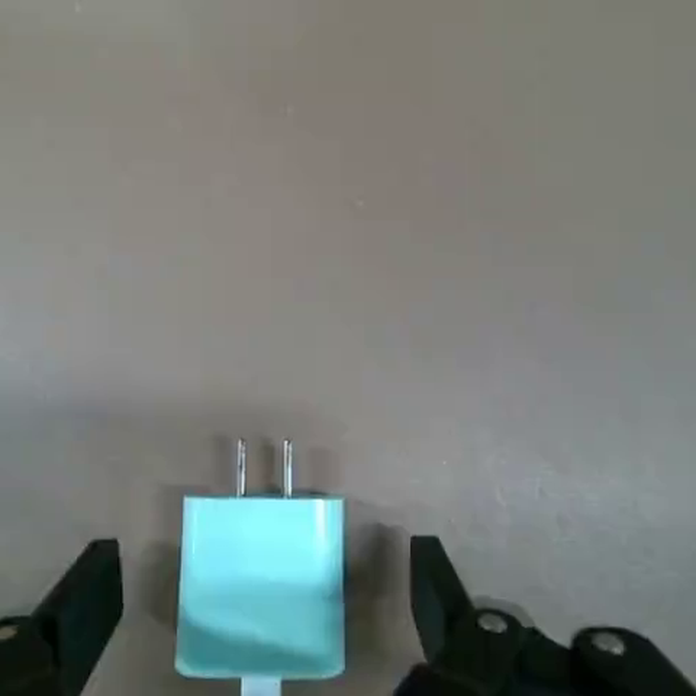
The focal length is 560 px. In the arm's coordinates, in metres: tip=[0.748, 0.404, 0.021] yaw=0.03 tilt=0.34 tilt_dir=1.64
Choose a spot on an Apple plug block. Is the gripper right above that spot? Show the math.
Apple plug block: at (263, 593)
Going straight down, the gripper lands at: (269, 547)
Offset right in the picture ≈ 0.000 m
Offset up in the picture ≈ -0.010 m
Picture right, in the arm's axes = (cos(yaw), sin(yaw)) = (cos(0.03), sin(0.03)) = (1.000, 0.030)
Picture up, in the arm's axes = (-sin(yaw), cos(yaw)) = (-0.030, 1.000)
Move = offset right × picture right + offset up × picture up = 0.000 × (1.000, 0.030) + (-0.010) × (-0.030, 1.000) = (0.000, -0.010) m
New position = tip + move = (0.748, 0.404) + (0.000, -0.010) = (0.748, 0.394) m
Distance to move = √(0.000² + (-0.010)²) = 0.010 m
Lined up (within 0.02 m)? 0.010 < 0.02, so yes
